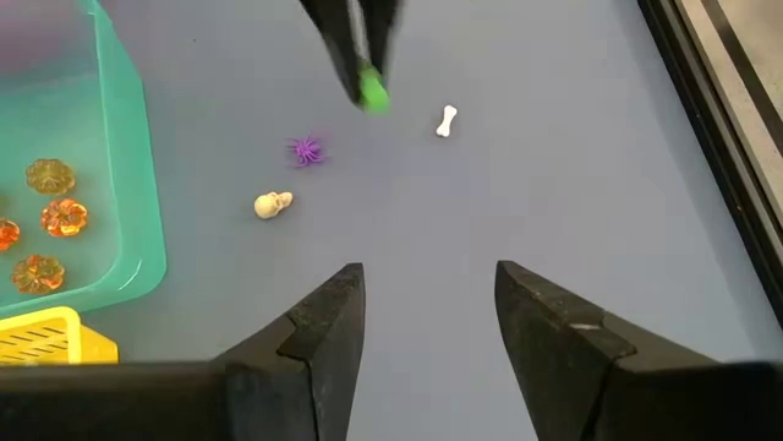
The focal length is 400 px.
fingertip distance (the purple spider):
20 cm
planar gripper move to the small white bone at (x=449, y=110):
3 cm right and 3 cm up
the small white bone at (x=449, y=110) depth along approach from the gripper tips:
21 cm
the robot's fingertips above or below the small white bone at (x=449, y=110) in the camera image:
below
